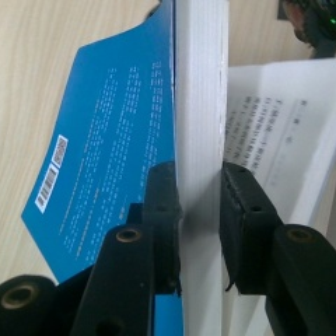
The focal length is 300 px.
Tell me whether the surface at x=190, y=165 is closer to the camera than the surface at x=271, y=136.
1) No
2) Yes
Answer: 2
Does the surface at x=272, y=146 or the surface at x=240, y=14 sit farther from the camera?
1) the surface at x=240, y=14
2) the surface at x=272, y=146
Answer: 1
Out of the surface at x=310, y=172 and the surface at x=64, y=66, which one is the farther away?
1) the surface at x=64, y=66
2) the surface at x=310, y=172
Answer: 1
